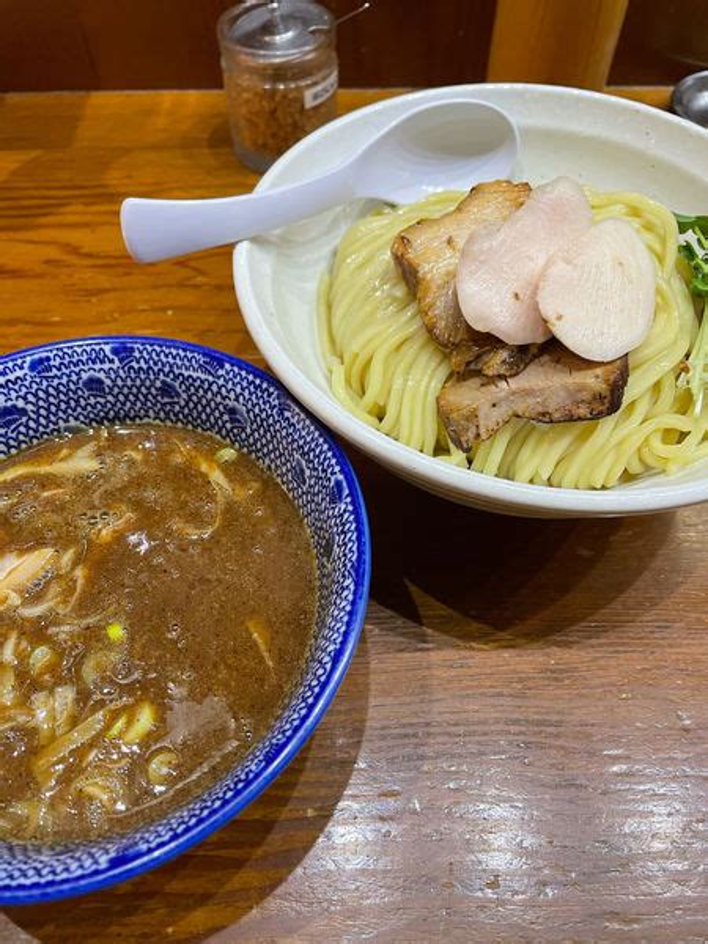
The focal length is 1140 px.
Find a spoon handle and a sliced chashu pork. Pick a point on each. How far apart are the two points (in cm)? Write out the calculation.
Spoon handle: at (225, 216), depth: about 42.5 cm
Sliced chashu pork: at (439, 272), depth: about 41.3 cm
Gap across the image: about 8.2 cm
Depth gap = 42.5 - 41.3 = 1.2 cm
Straight-line distance = sqrt(gap across the image^2 + depth gap^2) = sqrt(8.2^2 + 1.2^2) = 8.3 cm
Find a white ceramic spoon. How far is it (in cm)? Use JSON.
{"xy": [370, 172], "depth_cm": 46.9}
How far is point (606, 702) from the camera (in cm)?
37.8
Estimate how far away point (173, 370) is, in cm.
39.2
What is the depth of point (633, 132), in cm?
47.8
